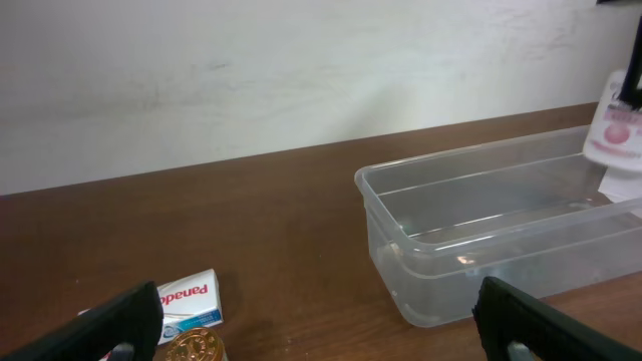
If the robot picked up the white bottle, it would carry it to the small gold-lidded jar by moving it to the left in the frame.
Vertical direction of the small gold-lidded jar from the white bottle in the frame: down
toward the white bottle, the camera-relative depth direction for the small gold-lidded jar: farther
